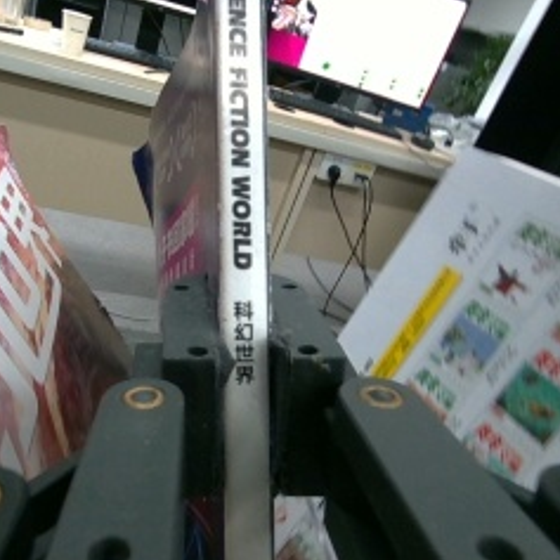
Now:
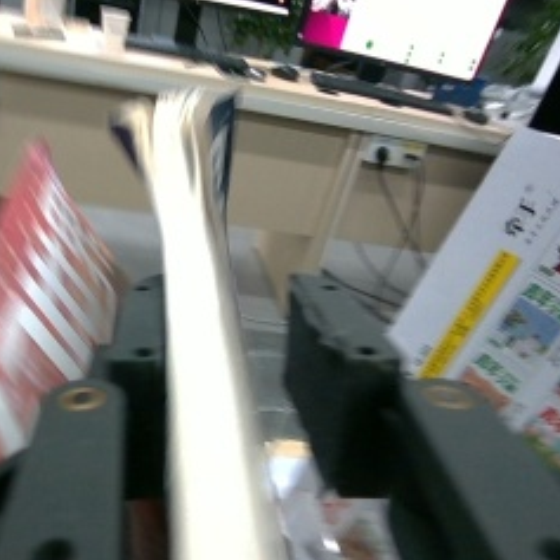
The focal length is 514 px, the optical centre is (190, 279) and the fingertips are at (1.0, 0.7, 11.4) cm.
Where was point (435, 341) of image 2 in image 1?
[379, 355]
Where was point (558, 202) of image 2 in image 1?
[500, 221]
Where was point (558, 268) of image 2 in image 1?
[497, 286]
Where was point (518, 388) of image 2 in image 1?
[455, 404]
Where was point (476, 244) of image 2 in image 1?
[421, 260]
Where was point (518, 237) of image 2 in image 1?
[461, 254]
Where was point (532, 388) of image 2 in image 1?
[469, 404]
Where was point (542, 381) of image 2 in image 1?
[478, 398]
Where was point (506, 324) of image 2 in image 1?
[447, 341]
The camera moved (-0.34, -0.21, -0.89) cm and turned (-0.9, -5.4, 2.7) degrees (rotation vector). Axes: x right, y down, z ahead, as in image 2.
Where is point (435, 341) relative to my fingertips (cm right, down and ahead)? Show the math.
Match in image 1: (379, 355)
Lens distortion: small
With the camera's turn undone = (379, 355) rotated by (0.9, 5.4, -2.7) degrees = (439, 339)
Disparity in x = 439 - 435 = 4 px, too small to triangulate
Estimated depth: about 24.1 cm
Right of the camera = (x - centre x) * depth / focal length = (435 - 190) * 24.1 / 514 = 11.5 cm
Down from the camera = (y - centre y) * depth / focal length = (341 - 279) * 24.1 / 514 = 2.9 cm
From the fingertips = (right, down, depth) - fingertips = (11.5, 2.9, 24.1) - (1.0, 0.7, 11.4) = (10.5, 2.2, 12.7) cm
Between the fingers? no
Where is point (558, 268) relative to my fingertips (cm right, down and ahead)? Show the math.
Match in image 1: (497, 286)
Lens distortion: small
With the camera's turn undone = (497, 286) rotated by (0.9, 5.4, -2.7) degrees = (567, 262)
Disparity in x = 567 - 558 = 9 px, too small to triangulate
Estimated depth: about 19.8 cm
Right of the camera = (x - centre x) * depth / focal length = (558 - 190) * 19.8 / 514 = 14.2 cm
Down from the camera = (y - centre y) * depth / focal length = (268 - 279) * 19.8 / 514 = -0.4 cm
From the fingertips = (right, down, depth) - fingertips = (14.2, -0.4, 19.8) - (1.0, 0.7, 11.4) = (13.2, -1.1, 8.4) cm
Between the fingers? no
